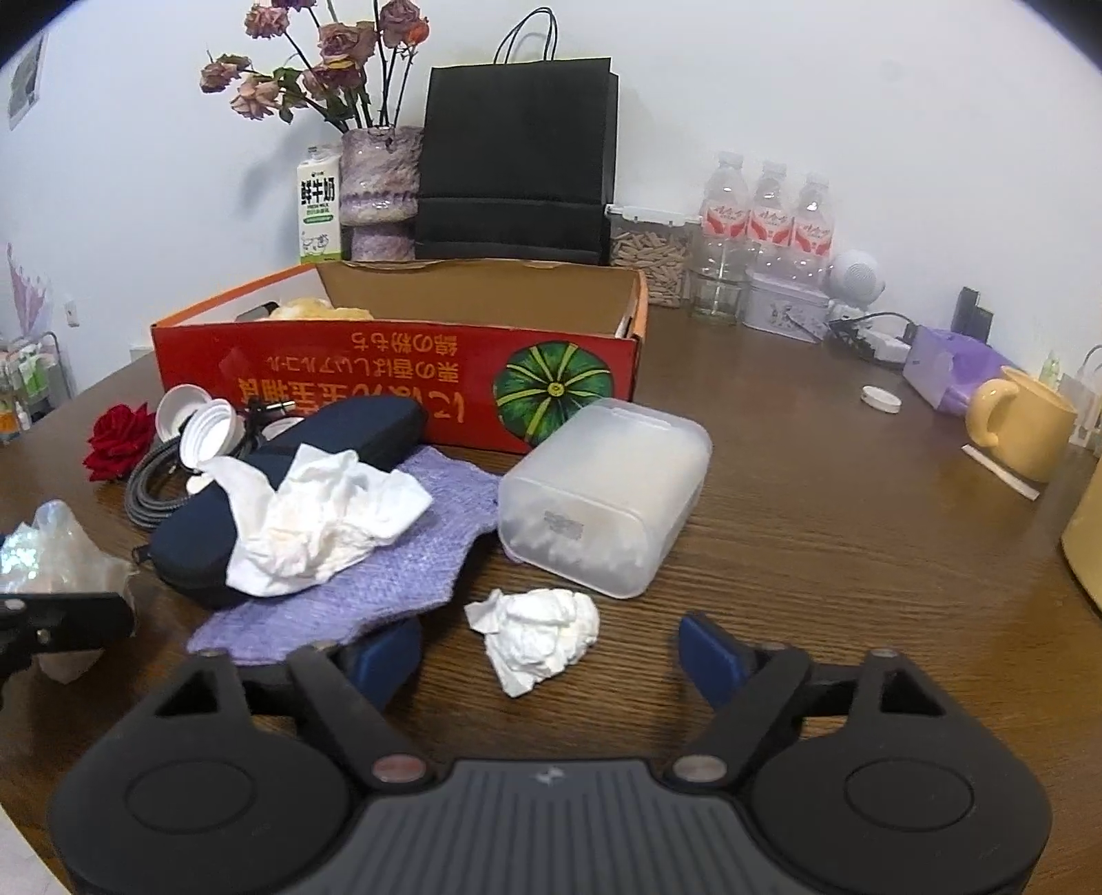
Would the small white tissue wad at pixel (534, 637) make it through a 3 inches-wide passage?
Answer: Yes
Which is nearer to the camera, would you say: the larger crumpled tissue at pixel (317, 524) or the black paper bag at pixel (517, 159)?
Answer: larger crumpled tissue
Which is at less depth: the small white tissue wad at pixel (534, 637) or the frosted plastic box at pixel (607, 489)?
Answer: small white tissue wad
